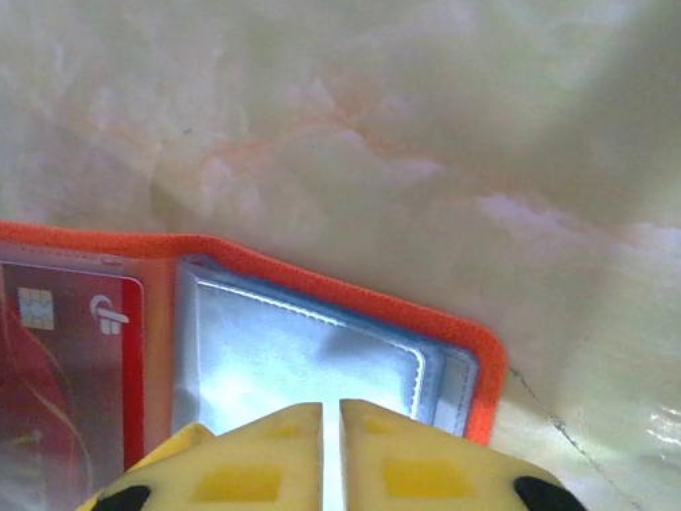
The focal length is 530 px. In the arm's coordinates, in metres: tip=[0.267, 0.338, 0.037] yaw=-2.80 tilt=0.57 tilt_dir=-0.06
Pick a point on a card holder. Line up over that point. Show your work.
Card holder: pixel (41, 277)
Spot straight below the gripper: (370, 386)
Gap right in the picture: about -0.077 m
Gap up in the picture: about 0.018 m
Picture right, in the arm's axes = (cos(yaw), sin(yaw)) = (cos(-2.80), sin(-2.80)) = (-0.942, -0.335)
Picture up, in the arm's axes = (-sin(yaw), cos(yaw)) = (0.335, -0.942)
Move = gap right * picture right + gap up * picture up = -0.077 * (-0.942, -0.335) + 0.018 * (0.335, -0.942) = (0.079, 0.009) m
Target = tip + move = (0.267, 0.338) + (0.079, 0.009) = (0.346, 0.347) m
Distance to move = sqrt(0.079^2 + 0.009^2) = 0.080 m
Lined up already (within 0.02 m)? 0.080 >= 0.02, so no
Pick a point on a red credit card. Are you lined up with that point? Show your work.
Red credit card: pixel (41, 351)
Spot straight below the gripper: (370, 386)
Gap right in the picture: about -0.082 m
Gap up in the picture: about -0.002 m
Picture right, in the arm's axes = (cos(yaw), sin(yaw)) = (cos(-2.80), sin(-2.80)) = (-0.942, -0.335)
Picture up, in the arm's axes = (-sin(yaw), cos(yaw)) = (0.335, -0.942)
Move = gap right * picture right + gap up * picture up = -0.082 * (-0.942, -0.335) + (-0.002) * (0.335, -0.942) = (0.077, 0.029) m
Target = tip + move = (0.267, 0.338) + (0.077, 0.029) = (0.344, 0.367) m
Distance to move = sqrt(0.077^2 + 0.029^2) = 0.082 m
Lined up (within 0.02 m)? 0.082 >= 0.02, so no
